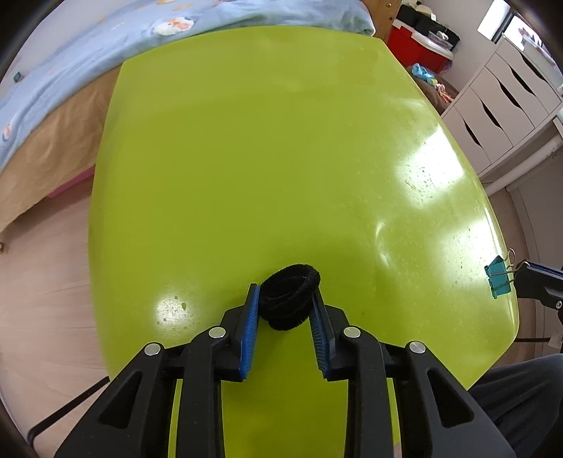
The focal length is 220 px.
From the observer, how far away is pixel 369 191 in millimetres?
159

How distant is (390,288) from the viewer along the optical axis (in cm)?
13.9

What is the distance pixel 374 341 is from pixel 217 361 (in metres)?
0.059

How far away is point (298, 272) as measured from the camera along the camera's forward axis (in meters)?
0.120

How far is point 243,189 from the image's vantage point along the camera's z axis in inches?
5.83

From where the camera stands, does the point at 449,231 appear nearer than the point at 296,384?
No

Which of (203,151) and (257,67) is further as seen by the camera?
(257,67)

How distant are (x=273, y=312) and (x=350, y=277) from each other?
59 mm

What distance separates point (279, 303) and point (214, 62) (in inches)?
11.13

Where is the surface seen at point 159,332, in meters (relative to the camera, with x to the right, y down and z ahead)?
(-0.081, 0.061, 0.115)

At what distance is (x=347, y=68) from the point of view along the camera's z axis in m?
0.215

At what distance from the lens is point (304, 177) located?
15.6 cm

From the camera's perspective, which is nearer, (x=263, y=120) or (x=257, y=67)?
(x=263, y=120)

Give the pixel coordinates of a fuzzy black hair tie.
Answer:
[291,296]

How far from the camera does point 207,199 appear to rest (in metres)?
0.143

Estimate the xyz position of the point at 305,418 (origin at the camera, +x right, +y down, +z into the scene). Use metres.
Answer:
(0.014, 0.120, 0.107)

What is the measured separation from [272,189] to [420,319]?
14.9 cm

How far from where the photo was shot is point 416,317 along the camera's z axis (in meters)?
0.134
